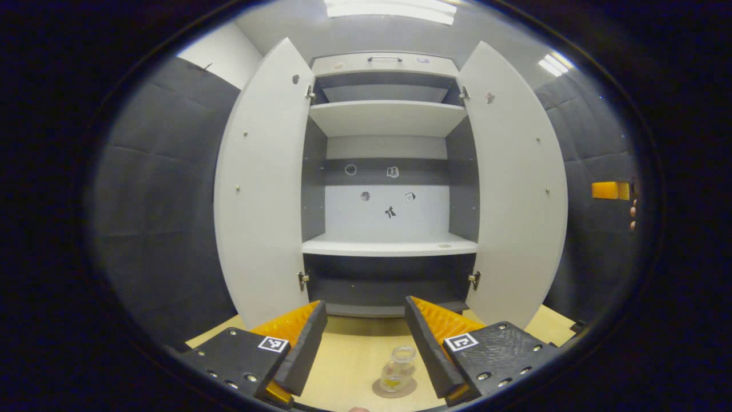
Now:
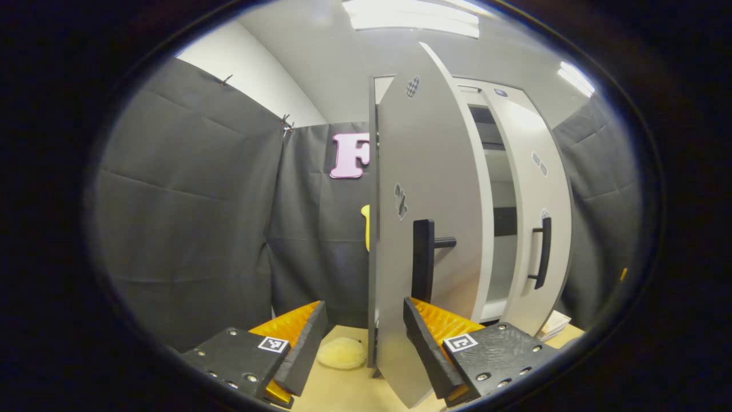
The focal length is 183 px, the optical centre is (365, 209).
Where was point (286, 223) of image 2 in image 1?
hidden
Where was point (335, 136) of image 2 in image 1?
hidden
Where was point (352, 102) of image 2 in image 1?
hidden
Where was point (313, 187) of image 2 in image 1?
hidden
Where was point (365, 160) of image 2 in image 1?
hidden
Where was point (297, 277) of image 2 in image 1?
hidden
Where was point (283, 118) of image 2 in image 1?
hidden
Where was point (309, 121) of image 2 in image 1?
hidden
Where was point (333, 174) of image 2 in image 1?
hidden
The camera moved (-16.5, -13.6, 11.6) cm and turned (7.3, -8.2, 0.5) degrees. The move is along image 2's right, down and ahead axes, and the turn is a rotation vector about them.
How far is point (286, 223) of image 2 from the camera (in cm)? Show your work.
Same point in image 1: hidden, so can't triangulate
Estimated depth: about 94.5 cm
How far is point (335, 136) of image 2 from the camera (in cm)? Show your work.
Same point in image 1: hidden, so can't triangulate
Estimated depth: about 109.5 cm
